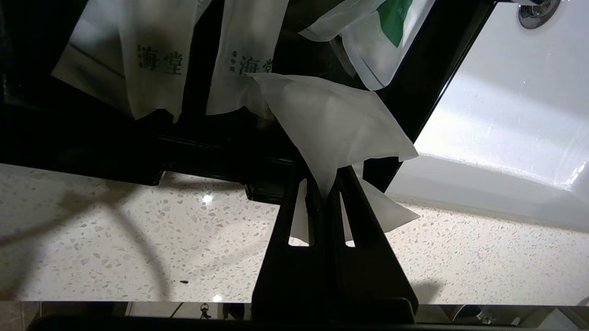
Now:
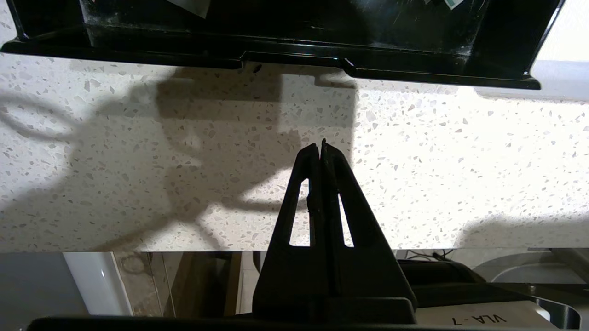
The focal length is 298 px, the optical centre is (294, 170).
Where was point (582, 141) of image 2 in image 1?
[424, 232]
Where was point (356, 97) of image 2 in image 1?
hidden
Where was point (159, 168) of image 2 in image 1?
[60, 225]
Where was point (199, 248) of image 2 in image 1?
[91, 297]
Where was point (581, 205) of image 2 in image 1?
[421, 276]
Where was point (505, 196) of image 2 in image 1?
hidden
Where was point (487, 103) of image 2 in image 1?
hidden
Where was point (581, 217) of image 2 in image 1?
[421, 283]
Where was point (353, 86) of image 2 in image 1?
hidden
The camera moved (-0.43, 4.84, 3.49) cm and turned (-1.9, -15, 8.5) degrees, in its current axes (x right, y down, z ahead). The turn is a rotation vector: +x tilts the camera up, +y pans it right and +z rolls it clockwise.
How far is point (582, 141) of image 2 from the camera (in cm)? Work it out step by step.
Same point in image 1: (424, 232)
Lens distortion: small
With the camera's turn undone = (424, 232) rotated by (1.9, 15, -8.5) degrees = (539, 202)
Disparity in y = 202 - 141 = 61 px
Pixels from centre = 202 - 170 = 32 px
Depth = (focal length * move down - pixels from centre * move ahead) / disparity = (298 * 4.84 - 32 * 3.49) / 61 = (1442.32 - 111.68) / 61 = 1330.64 / 61 = 21.8 cm
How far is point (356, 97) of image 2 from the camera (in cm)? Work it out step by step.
Same point in image 1: hidden, so can't triangulate
Depth by eye ~ 18.0 cm
